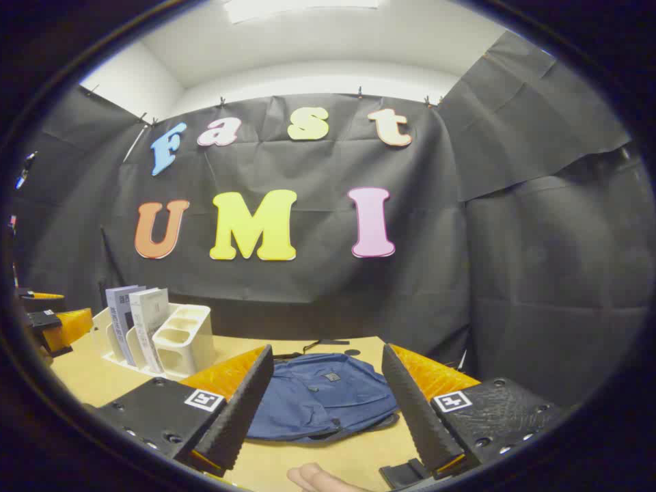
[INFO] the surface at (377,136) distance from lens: 906 millimetres
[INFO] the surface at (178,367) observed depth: 337 millimetres
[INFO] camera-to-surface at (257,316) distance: 785 millimetres
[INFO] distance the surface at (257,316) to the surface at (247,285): 139 millimetres
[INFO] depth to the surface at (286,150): 902 millimetres
